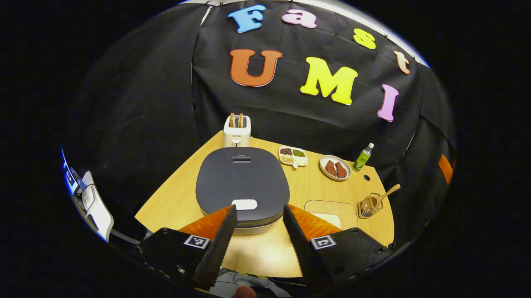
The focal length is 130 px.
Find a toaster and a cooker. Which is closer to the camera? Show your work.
Toaster: at (237, 132), depth: about 51.3 cm
Cooker: at (242, 184), depth: about 25.6 cm
Depths: 25.6 < 51.3
Closer to the camera: cooker
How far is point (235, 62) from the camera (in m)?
0.621
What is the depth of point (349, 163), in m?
0.661
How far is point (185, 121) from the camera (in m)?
0.752
